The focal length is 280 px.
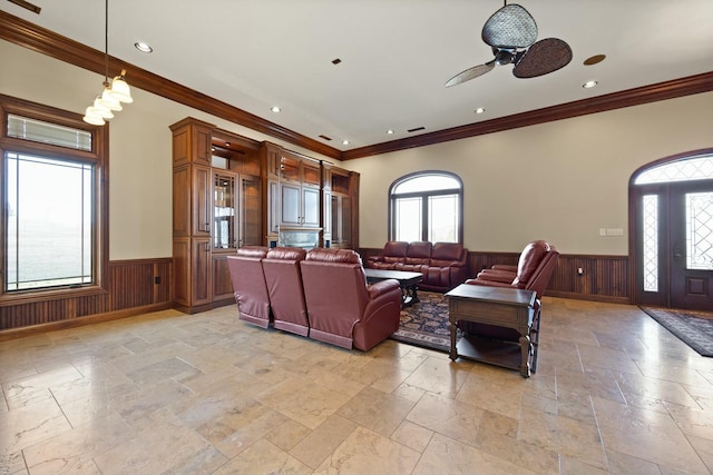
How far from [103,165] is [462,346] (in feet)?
16.9

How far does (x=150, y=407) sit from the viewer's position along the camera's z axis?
1.93 meters

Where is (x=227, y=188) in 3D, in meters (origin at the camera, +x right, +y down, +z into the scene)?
(-2.26, -0.86, 4.90)

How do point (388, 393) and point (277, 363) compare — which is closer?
point (388, 393)

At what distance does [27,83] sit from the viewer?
3.26m

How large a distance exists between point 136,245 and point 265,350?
2891 millimetres

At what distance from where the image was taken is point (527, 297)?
2.49 m

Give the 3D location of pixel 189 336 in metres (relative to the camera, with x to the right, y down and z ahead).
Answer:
(-1.97, 1.18, 3.31)

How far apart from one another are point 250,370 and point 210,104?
14.6 ft

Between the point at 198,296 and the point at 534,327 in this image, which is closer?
the point at 534,327

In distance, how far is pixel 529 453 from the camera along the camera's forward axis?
4.97 feet

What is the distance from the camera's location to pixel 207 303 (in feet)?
14.5

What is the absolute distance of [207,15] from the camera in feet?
9.64

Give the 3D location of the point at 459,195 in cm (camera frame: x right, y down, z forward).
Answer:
(235, -97, 637)

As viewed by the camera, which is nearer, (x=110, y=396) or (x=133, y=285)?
(x=110, y=396)

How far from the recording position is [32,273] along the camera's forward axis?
11.2ft

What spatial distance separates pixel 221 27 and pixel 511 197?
5.56 meters

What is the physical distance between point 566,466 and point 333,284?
6.54ft

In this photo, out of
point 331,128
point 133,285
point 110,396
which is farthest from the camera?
point 331,128

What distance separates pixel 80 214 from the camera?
379 cm

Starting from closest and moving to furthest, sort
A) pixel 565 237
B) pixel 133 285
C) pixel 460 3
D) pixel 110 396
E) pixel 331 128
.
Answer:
1. pixel 110 396
2. pixel 460 3
3. pixel 133 285
4. pixel 565 237
5. pixel 331 128

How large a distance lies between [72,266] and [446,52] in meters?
5.66

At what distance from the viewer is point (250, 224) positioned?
17.6 ft
